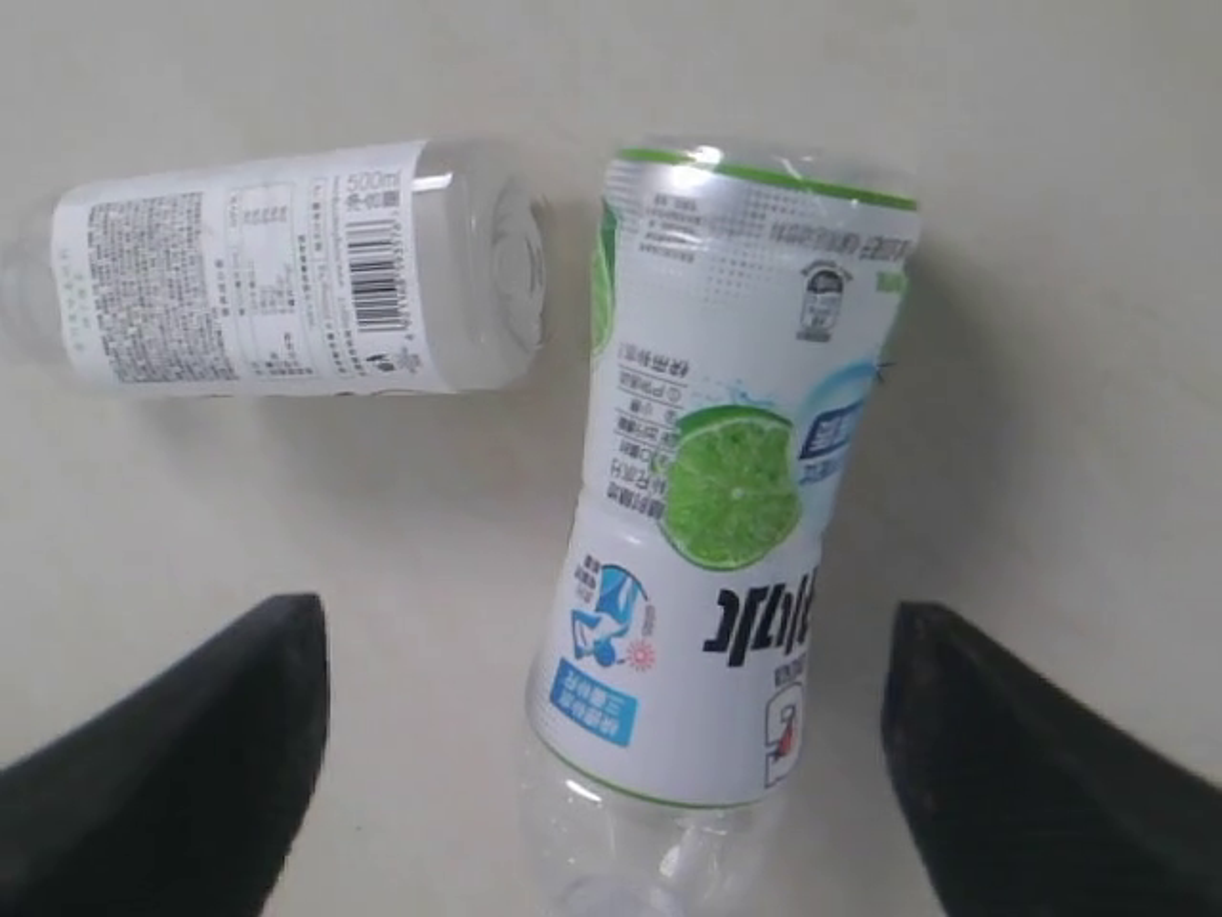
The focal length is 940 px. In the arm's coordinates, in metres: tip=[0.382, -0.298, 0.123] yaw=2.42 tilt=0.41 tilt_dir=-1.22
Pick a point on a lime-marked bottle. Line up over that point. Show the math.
Lime-marked bottle: pixel (736, 497)
Where the gripper would land: (754, 507)
Gap right in the picture ≈ -0.004 m
Gap up in the picture ≈ 0.002 m
Picture right, in the arm's axes = (cos(yaw), sin(yaw)) = (cos(2.42), sin(2.42)) = (-0.751, 0.661)
Picture up, in the arm's axes = (-sin(yaw), cos(yaw)) = (-0.661, -0.751)
Move = gap right × picture right + gap up × picture up = -0.004 × (-0.751, 0.661) + 0.002 × (-0.661, -0.751) = (0.002, -0.004) m
New position = tip + move = (0.382, -0.298) + (0.002, -0.004) = (0.384, -0.302) m
Length of the move = √(0.002² + (-0.004)²) = 0.004 m
Already lined up (within 0.02 m)? 0.004 < 0.02, so yes
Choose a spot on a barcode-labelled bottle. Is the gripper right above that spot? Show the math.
Barcode-labelled bottle: pixel (289, 268)
Where the gripper would land: (754, 507)
Gap right in the picture ≈ -0.111 m
Gap up in the picture ≈ 0.047 m
Picture right, in the arm's axes = (cos(yaw), sin(yaw)) = (cos(2.42), sin(2.42)) = (-0.751, 0.661)
Picture up, in the arm's axes = (-sin(yaw), cos(yaw)) = (-0.661, -0.751)
Move = gap right × picture right + gap up × picture up = -0.111 × (-0.751, 0.661) + 0.047 × (-0.661, -0.751) = (0.052, -0.109) m
New position = tip + move = (0.382, -0.298) + (0.052, -0.109) = (0.434, -0.407) m
Length of the move = √(0.052² + (-0.109)²) = 0.121 m
Lined up (within 0.02 m)? 0.121 ≥ 0.02, so no
